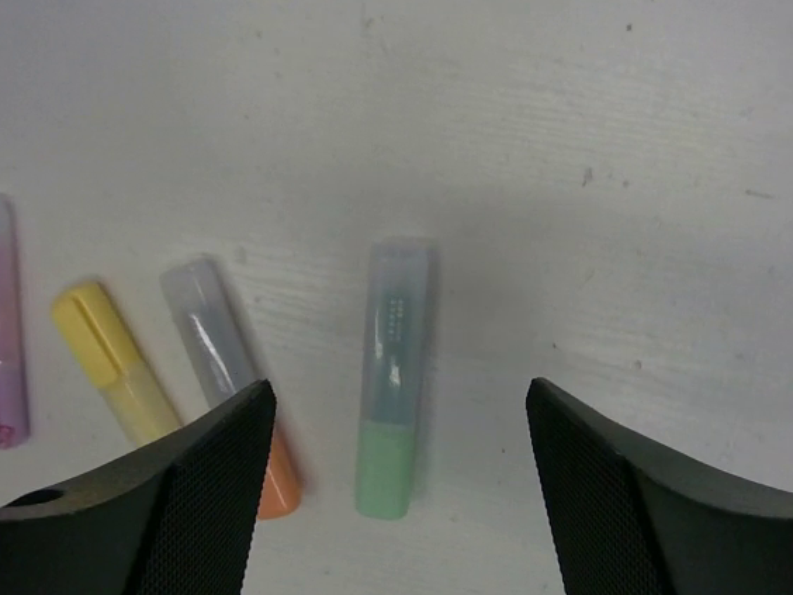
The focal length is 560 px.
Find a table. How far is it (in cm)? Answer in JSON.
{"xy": [622, 96], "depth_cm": 20.3}
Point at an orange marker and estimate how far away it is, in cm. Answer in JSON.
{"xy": [227, 370], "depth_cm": 24.4}
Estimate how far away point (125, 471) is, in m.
0.088
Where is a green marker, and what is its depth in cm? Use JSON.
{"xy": [395, 377], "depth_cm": 22.5}
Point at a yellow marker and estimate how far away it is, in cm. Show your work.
Position in the image: (114, 362)
Edges: (88, 377), (138, 349)
Apparent span = √((138 − 88)² + (377 − 349)²) = 57 px
Physical span ≈ 2.4 cm
Depth = focal length × physical span / apparent span = 560 × 2.4 / 57 = 23.6 cm
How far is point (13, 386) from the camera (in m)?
0.257
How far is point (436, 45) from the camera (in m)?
0.207
